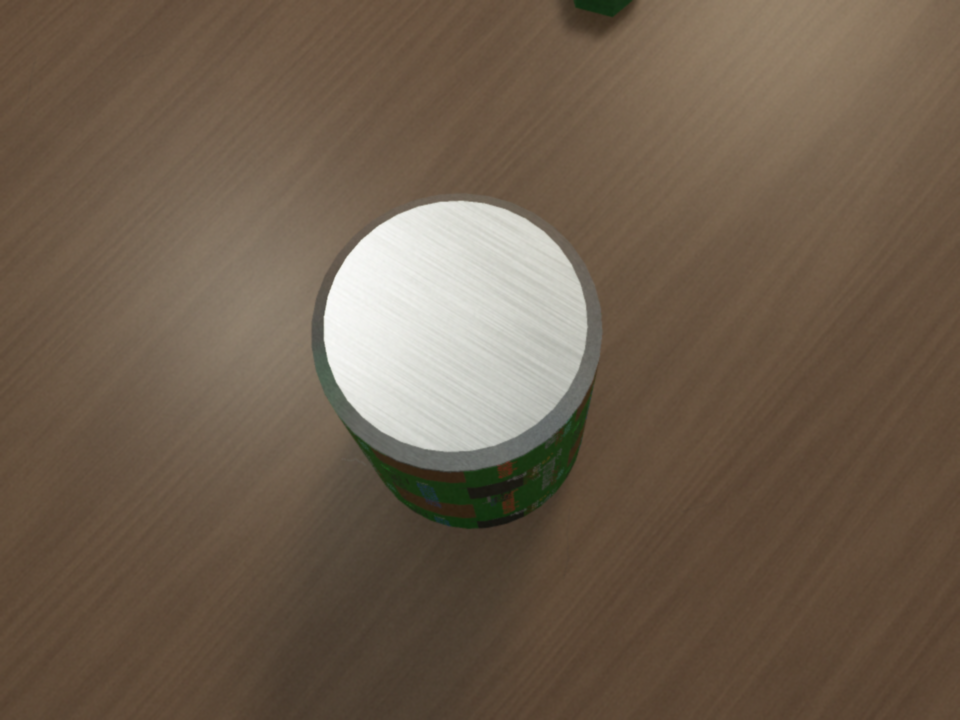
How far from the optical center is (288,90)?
428 millimetres

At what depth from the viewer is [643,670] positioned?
36.4cm

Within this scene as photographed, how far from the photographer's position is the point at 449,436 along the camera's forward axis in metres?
0.276

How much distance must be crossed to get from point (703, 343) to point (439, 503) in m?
0.120

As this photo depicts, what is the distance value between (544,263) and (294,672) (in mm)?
168

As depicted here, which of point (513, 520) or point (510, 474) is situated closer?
point (510, 474)

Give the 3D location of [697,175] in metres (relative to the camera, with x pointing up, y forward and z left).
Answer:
(0.067, 0.412, -0.079)

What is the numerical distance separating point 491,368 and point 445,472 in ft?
0.092

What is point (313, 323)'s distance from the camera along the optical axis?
0.948 feet

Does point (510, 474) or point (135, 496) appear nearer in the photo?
point (510, 474)

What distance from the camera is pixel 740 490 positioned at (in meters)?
0.379

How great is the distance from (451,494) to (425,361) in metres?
0.047

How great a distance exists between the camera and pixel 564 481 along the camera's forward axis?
1.255 ft

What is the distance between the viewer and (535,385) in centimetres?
27.8

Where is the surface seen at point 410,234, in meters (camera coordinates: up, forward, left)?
(0.032, 0.291, 0.018)

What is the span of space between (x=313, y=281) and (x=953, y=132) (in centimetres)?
23.8

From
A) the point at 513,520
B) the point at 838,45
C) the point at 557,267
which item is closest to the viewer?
the point at 557,267

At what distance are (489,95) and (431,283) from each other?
160 mm

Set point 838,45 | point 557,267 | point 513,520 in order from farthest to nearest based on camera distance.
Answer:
1. point 838,45
2. point 513,520
3. point 557,267

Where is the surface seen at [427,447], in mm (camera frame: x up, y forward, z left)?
(-21, 275, 13)

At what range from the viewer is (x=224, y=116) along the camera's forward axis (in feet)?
1.399

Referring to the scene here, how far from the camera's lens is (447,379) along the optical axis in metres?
0.280
